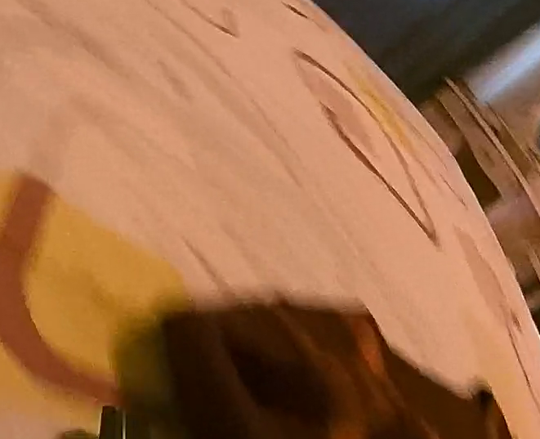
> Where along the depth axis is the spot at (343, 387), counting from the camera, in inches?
7.5 in
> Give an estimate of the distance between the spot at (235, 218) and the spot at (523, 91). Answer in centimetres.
351.5 cm
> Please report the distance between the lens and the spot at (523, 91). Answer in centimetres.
309.9 cm
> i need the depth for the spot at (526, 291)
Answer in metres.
2.193 m
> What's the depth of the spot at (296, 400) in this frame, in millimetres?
163 mm
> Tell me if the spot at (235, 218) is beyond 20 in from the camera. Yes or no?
no
